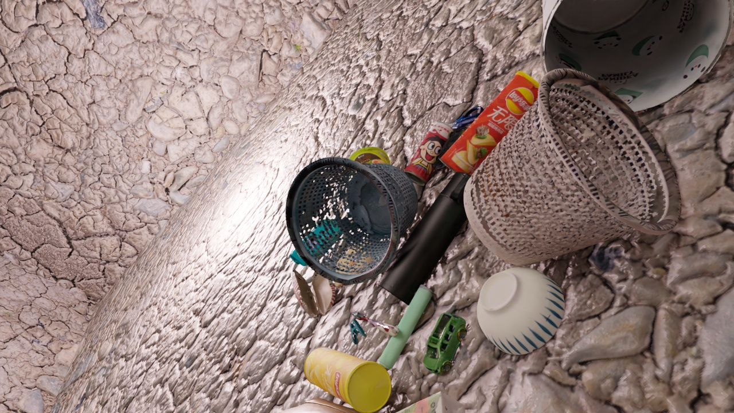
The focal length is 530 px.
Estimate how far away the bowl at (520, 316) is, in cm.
69.2
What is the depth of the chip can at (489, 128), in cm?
96.5
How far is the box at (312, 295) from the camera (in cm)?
112.6
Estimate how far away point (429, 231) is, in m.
0.869
